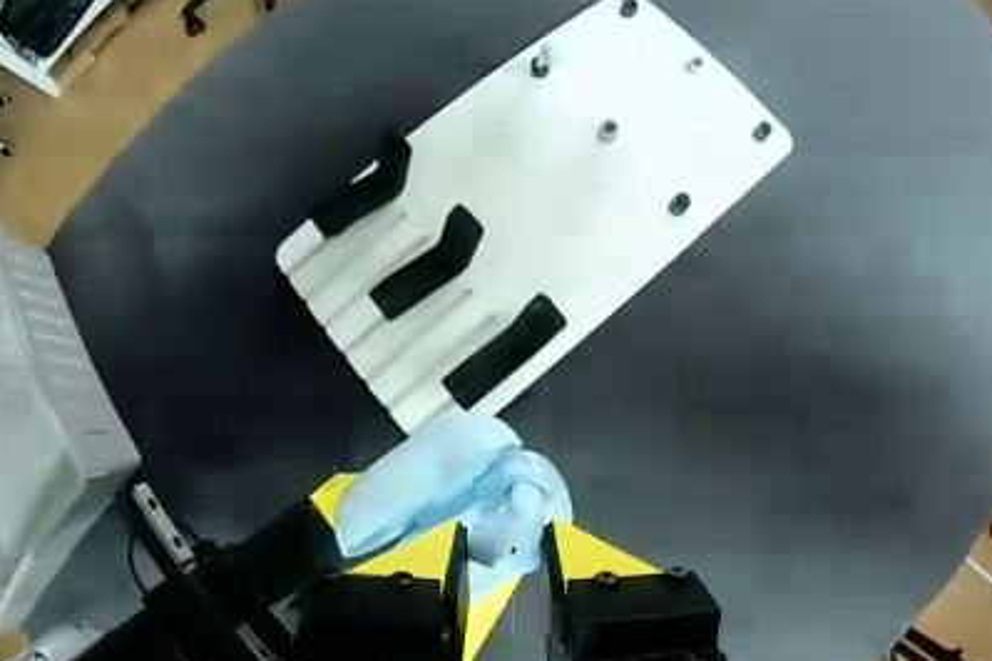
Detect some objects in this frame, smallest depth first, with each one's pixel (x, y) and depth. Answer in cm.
1. black plastic part: [540, 321], 25.2 cm
2. black plastic part: [461, 237], 26.1 cm
3. black plastic part: [359, 200], 27.5 cm

